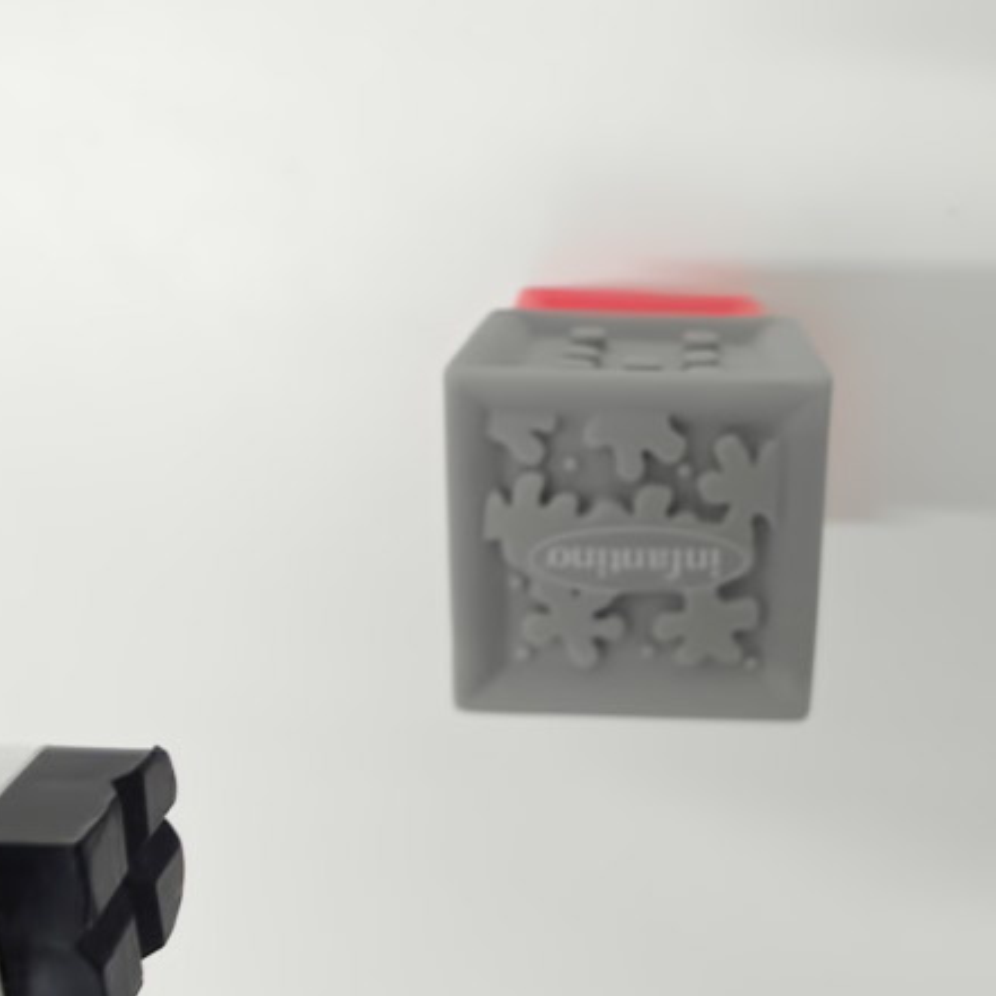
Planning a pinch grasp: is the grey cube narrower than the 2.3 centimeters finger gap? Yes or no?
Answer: No
